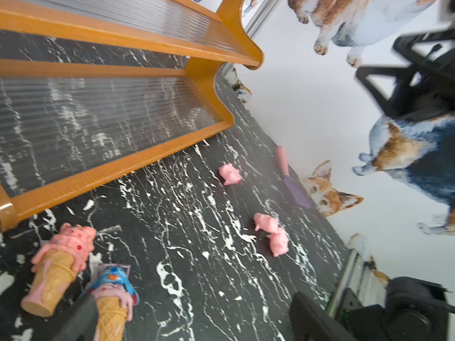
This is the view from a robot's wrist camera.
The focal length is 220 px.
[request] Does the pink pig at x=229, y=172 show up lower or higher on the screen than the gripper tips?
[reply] Higher
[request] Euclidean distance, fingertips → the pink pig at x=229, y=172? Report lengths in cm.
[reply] Roughly 34.5 centimetres
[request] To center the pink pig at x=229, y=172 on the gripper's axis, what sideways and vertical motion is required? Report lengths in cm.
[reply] Right: 6.6 centimetres, down: 9.1 centimetres
